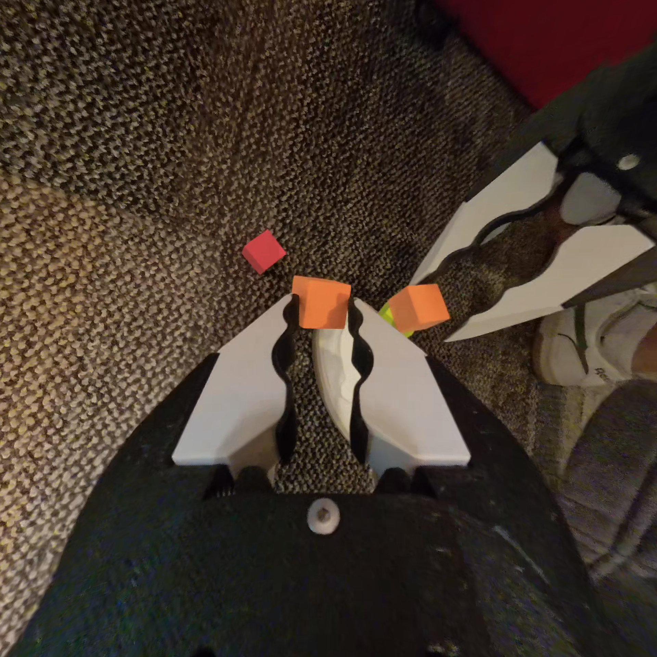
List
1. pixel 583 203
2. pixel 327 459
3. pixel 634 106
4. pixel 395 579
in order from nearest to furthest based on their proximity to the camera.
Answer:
pixel 395 579 < pixel 634 106 < pixel 583 203 < pixel 327 459

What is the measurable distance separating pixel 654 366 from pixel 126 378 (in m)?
0.578

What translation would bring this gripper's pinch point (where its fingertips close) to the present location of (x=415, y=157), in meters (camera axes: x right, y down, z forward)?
(0.106, -0.194, 0.184)

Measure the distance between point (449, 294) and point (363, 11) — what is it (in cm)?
33.4

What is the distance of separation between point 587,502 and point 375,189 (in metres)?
0.309

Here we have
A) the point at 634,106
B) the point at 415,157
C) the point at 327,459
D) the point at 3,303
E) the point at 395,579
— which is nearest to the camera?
the point at 395,579

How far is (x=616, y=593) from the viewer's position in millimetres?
140

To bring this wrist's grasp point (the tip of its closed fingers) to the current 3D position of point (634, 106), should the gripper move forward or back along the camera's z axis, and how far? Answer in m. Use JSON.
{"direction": "back", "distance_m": 0.035}

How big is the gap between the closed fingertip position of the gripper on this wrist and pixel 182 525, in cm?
11.8

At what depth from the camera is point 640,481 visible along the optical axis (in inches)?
4.34

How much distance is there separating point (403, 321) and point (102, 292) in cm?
22.1

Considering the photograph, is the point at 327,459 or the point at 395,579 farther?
the point at 327,459

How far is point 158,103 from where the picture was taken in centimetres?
22.3

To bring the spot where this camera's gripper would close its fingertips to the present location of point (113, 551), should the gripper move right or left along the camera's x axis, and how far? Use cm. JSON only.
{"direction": "left", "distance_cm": 3.8}

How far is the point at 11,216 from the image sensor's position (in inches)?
7.30

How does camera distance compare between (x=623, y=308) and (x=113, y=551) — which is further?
(x=623, y=308)

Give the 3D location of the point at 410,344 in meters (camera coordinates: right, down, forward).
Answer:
(0.030, 0.006, 0.100)

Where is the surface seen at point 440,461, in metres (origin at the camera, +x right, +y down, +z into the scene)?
(0.026, 0.030, 0.063)

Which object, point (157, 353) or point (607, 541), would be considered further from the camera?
point (157, 353)

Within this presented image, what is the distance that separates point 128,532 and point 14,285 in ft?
0.756

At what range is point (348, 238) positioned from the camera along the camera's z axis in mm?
297

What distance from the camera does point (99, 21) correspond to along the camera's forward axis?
0.207m

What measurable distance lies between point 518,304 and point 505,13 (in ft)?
1.367

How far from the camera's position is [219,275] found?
0.793ft

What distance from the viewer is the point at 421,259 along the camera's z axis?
34.0cm

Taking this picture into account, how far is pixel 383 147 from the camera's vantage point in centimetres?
31.7

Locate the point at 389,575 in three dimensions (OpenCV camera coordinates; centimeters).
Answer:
(1.0, 3.9, 4.3)
